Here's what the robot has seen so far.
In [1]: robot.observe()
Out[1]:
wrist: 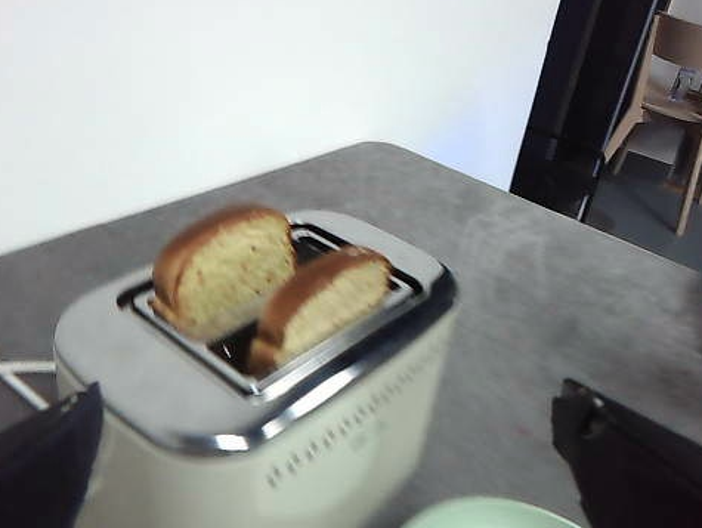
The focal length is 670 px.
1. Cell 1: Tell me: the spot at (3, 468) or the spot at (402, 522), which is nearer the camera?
Comparing the spot at (3, 468) with the spot at (402, 522), the nearer to the camera is the spot at (3, 468).
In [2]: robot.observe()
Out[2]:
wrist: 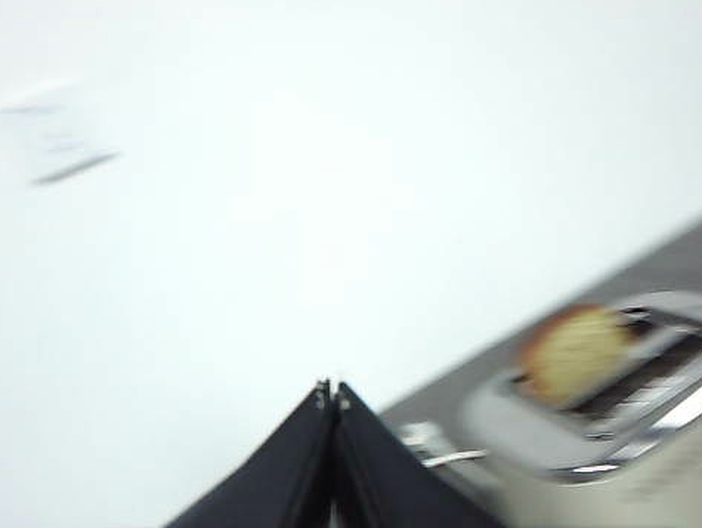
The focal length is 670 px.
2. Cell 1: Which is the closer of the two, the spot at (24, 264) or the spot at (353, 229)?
Comparing the spot at (24, 264) with the spot at (353, 229), the nearer to the camera is the spot at (353, 229).
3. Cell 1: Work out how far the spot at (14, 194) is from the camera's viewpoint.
Relative to the camera, the spot at (14, 194) sits at a depth of 718 millimeters.
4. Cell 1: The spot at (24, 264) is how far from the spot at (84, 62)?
The spot at (84, 62) and the spot at (24, 264) are 227 millimeters apart.
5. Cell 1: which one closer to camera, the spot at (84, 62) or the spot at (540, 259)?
Out of the spot at (84, 62) and the spot at (540, 259), closest to the camera is the spot at (84, 62).
